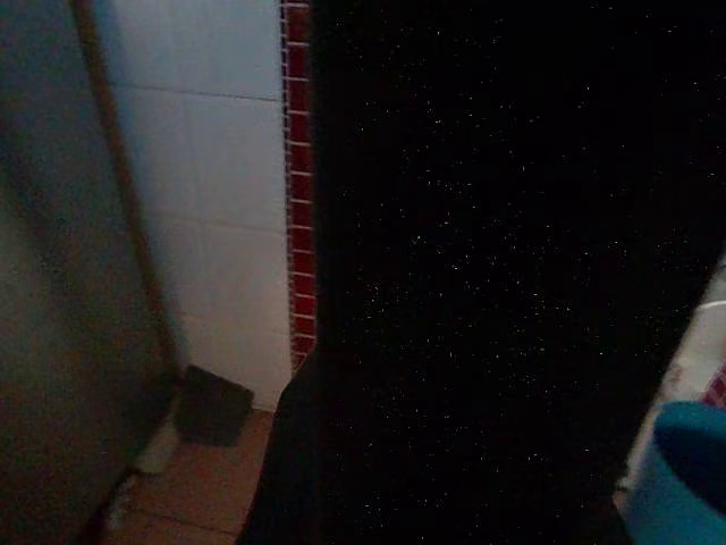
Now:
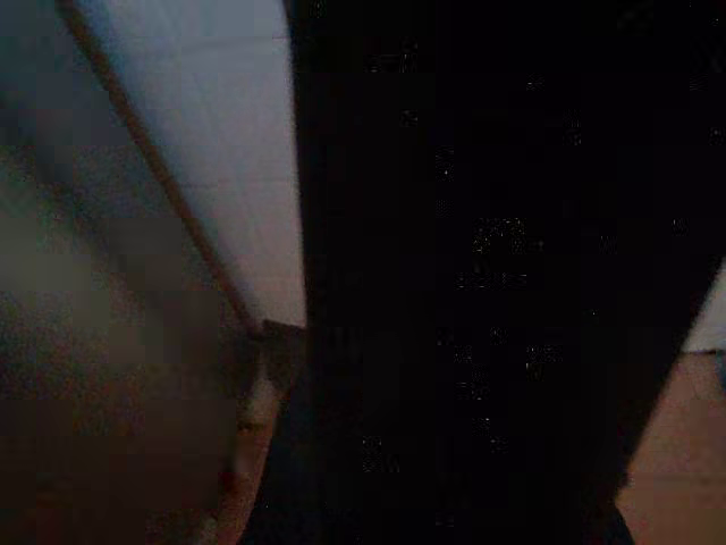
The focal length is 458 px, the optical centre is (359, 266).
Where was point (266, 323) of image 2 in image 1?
[190, 368]
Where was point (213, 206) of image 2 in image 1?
[170, 239]
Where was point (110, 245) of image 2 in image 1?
[51, 246]
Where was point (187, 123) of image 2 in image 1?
[167, 156]
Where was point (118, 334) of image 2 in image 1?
[28, 335]
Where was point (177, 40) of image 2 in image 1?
[178, 83]
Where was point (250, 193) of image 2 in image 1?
[208, 234]
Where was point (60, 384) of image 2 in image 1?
out of view
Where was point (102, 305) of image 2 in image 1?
[21, 302]
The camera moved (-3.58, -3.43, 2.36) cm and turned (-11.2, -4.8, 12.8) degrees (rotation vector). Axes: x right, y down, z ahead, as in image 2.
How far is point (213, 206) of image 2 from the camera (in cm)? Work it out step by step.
In image 1: (170, 239)
Lens distortion: small
Corrected for the turn = (170, 239) rotated by (11.2, 4.8, -12.8) degrees = (199, 189)
Shift in y = 189 - 206 = -17 px
Pixels from centre = 189 - 266 = -77 px
Depth = (focal length * move down - pixels from centre * move ahead) / shift = (458 * (-3.43) - (-77) * 2.36) / (-17) = (-1570.94 - (-181.72)) / (-17) = -1389.22 / (-17) = 81.7 cm
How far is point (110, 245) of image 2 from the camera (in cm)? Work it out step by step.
In image 1: (51, 246)
Lens distortion: small
Corrected for the turn = (51, 246) rotated by (11.2, 4.8, -12.8) degrees = (93, 221)
Shift in y = 221 - 245 = -24 px
Pixels from centre = 221 - 266 = -45 px
Depth = (focal length * move down - pixels from centre * move ahead) / shift = (458 * (-3.43) - (-45) * 2.36) / (-24) = (-1570.94 - (-106.2)) / (-24) = -1464.74 / (-24) = 61.0 cm
